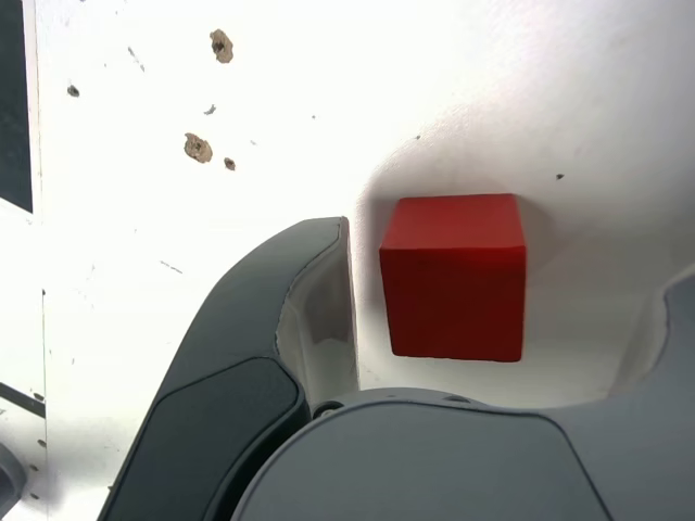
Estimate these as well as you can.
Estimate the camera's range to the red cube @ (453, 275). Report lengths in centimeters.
Approx. 11.8 cm
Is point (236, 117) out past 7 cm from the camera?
Yes
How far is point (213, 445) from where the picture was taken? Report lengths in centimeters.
Approx. 6.5 cm
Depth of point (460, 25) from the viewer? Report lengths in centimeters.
Approx. 12.3 cm
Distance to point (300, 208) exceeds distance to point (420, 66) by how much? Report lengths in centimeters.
Approx. 3.6 cm
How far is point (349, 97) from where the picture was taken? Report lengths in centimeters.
Approx. 14.1 cm
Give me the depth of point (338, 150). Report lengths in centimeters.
Approx. 15.1 cm
